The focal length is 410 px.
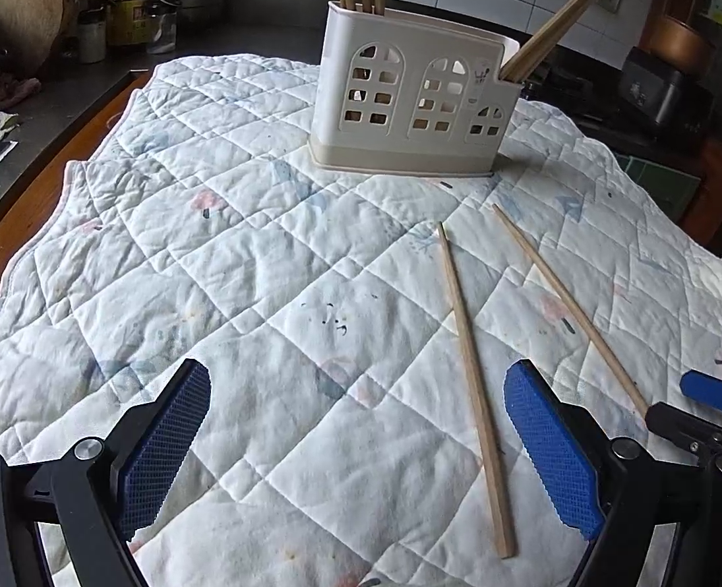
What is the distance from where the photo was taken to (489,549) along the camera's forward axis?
0.151 m

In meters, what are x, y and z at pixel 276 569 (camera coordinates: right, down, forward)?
(-0.033, 0.112, 0.134)

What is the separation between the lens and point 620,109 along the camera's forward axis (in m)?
0.982

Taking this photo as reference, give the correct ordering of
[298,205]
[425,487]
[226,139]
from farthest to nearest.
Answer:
[226,139]
[298,205]
[425,487]

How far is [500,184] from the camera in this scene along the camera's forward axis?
0.400 m

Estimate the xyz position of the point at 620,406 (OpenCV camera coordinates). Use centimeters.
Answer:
(16.6, 7.7, 21.7)

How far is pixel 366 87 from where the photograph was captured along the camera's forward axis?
300 mm

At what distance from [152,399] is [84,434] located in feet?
0.134

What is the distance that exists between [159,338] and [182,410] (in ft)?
0.408

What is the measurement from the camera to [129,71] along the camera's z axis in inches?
21.51

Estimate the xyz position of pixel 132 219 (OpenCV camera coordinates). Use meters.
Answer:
(-0.167, -0.050, 0.261)

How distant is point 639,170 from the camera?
2.834ft

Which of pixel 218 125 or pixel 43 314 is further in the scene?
pixel 218 125

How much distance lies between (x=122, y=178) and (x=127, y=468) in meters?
0.289

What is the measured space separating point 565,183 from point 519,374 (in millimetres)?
414

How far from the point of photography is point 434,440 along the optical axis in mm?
190

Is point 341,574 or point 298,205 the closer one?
point 341,574

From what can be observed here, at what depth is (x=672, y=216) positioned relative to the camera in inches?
39.65

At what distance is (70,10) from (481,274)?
74.0 cm

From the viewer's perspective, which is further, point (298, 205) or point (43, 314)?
point (298, 205)

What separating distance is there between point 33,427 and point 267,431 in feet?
0.400

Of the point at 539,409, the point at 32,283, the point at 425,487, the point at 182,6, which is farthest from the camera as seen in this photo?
the point at 182,6

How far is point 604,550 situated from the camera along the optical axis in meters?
0.048
